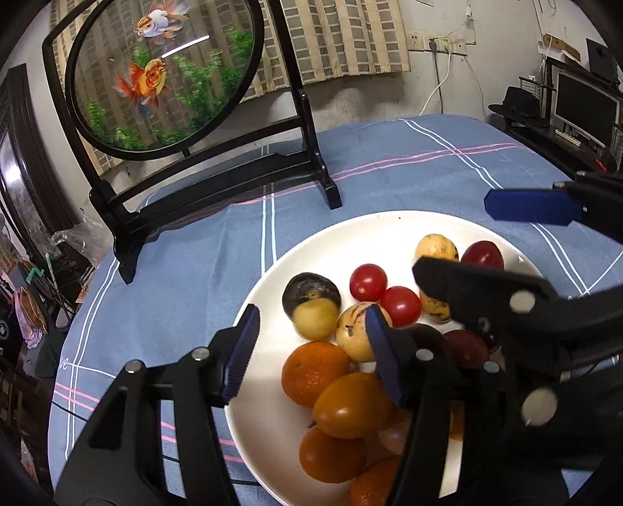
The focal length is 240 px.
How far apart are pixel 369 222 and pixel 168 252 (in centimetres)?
28.0

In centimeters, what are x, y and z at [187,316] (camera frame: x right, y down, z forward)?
(-12.8, 7.2, 21.7)

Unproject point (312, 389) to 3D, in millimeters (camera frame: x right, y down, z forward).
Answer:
(1, 81, 119)

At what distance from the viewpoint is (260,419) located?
0.124 metres

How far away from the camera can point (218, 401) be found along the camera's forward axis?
0.061 m

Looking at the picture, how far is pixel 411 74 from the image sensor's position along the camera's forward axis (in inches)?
29.18

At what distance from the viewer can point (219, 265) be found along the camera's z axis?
10.25 inches

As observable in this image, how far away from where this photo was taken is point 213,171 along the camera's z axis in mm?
475

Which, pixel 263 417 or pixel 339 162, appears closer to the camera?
pixel 263 417

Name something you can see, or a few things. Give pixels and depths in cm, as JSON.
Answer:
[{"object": "blue-clothed worktop", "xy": [389, 171], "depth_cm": 31.8}, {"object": "oranges", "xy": [315, 372], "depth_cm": 12.3}, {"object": "dark purple fruit", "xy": [310, 288], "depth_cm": 17.9}, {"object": "small yellow fruit", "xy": [314, 317], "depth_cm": 15.3}]

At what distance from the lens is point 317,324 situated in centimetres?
15.2

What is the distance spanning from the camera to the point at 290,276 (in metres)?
0.198

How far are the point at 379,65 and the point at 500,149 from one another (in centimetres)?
59.3

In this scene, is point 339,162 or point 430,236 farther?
point 339,162

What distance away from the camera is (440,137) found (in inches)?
13.84

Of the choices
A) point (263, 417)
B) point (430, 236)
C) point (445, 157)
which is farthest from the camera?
point (445, 157)

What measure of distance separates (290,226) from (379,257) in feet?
0.415

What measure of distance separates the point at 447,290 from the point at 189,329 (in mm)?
224
